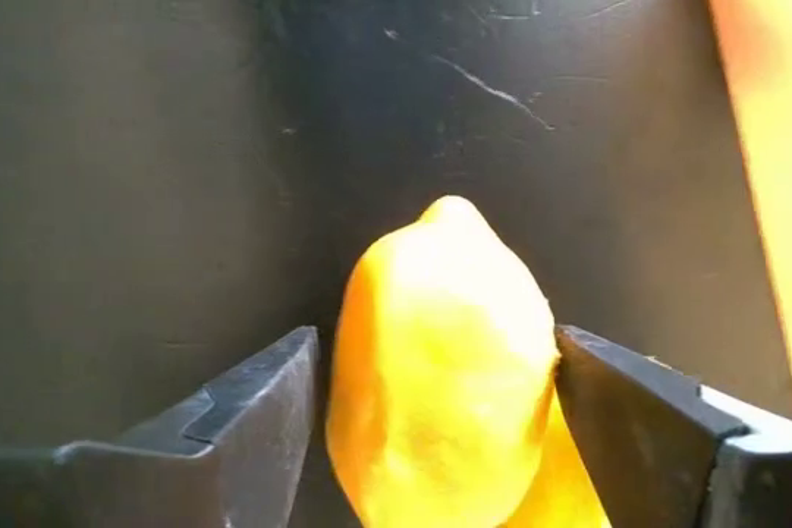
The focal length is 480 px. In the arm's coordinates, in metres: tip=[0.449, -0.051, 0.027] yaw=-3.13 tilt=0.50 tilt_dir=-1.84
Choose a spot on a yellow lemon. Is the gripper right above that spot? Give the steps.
Yellow lemon: pixel (442, 368)
Going straight down, the gripper lands at: (444, 347)
Error right in the picture ≈ -0.004 m
Error up in the picture ≈ -0.003 m
Picture right, in the arm's axes = (cos(yaw), sin(yaw)) = (cos(-3.13), sin(-3.13)) = (-1.000, -0.012)
Picture up, in the arm's axes = (-sin(yaw), cos(yaw)) = (0.012, -1.000)
Move = error right × picture right + error up × picture up = -0.004 × (-1.000, -0.012) + (-0.003) × (0.012, -1.000) = (0.004, 0.003) m
Goal = tip + move = (0.449, -0.051) + (0.004, 0.003) = (0.453, -0.048) m
Distance to move = √(0.004² + 0.003²) = 0.005 m
Lined up (within 0.02 m)? 0.005 < 0.02, so yes
